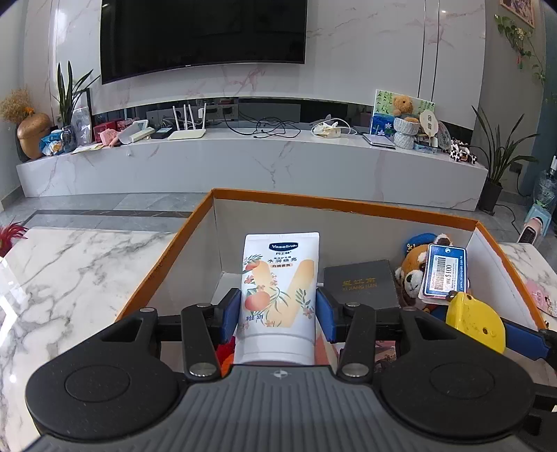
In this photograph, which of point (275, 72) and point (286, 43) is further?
point (275, 72)

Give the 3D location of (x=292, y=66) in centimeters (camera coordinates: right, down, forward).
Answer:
(6.9, -89.2, 119.4)

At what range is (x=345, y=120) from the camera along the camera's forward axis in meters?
1.397

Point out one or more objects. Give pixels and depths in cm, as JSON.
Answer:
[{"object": "dark flat case", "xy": [360, 283], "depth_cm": 24.5}, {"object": "red-panda plush", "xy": [413, 273], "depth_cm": 21.1}, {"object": "blue barcode tag", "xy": [444, 271], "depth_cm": 18.4}, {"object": "tape measure", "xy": [475, 325], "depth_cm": 12.5}, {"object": "white Vaseline lotion tube", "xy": [279, 296], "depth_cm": 14.6}, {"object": "orange-rimmed box", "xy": [313, 200], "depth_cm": 24.2}]

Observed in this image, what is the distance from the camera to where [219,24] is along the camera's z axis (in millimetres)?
970

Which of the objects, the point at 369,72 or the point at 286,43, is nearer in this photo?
the point at 286,43

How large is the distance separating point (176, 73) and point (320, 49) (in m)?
0.816

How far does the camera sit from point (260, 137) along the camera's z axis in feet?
3.974

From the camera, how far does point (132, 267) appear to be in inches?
12.42

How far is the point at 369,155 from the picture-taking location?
47.81 inches

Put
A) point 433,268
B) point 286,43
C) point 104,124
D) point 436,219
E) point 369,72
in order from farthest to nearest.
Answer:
1. point 104,124
2. point 369,72
3. point 286,43
4. point 436,219
5. point 433,268

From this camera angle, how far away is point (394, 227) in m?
0.244

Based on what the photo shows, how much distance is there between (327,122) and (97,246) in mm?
1323

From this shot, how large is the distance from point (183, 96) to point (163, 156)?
0.398m

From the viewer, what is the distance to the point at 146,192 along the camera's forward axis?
1364mm

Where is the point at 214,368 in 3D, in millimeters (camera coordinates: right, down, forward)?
(-18, 36, 62)

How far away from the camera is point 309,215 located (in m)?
0.251

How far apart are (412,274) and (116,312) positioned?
0.319m
